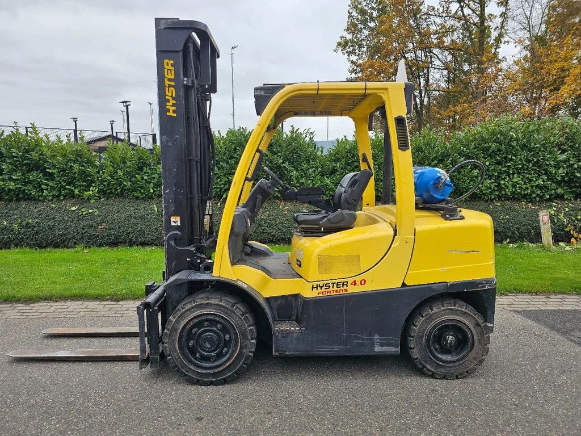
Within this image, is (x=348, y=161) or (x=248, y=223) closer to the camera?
(x=248, y=223)

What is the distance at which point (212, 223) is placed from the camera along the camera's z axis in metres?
4.19

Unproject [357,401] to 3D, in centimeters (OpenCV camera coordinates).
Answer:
(56, 152, 324)

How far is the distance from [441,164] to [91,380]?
29.4 ft

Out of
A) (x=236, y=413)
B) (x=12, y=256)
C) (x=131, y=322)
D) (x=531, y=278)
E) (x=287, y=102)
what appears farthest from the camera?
(x=12, y=256)

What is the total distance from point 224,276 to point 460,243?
2149mm

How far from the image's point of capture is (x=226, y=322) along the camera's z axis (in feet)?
11.4

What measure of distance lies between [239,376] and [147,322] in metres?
0.97

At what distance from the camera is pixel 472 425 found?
115 inches

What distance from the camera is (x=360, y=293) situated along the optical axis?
11.5 feet

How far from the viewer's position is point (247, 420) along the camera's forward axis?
299 cm

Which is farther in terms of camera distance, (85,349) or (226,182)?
(226,182)

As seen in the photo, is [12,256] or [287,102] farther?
[12,256]

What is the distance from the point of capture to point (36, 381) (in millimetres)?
3543

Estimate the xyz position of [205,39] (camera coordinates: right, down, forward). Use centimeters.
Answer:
(-87, -183, 400)

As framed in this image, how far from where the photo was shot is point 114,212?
30.7ft

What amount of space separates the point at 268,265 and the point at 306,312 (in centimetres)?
79

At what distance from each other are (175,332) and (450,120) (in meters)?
20.9

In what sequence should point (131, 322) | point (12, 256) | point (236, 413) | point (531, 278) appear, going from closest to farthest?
point (236, 413), point (131, 322), point (531, 278), point (12, 256)

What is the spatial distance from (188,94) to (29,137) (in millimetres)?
8157

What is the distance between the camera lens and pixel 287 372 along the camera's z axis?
371cm

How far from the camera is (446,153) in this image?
9836mm

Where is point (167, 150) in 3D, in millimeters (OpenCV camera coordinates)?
(-1213, -664, 3859)
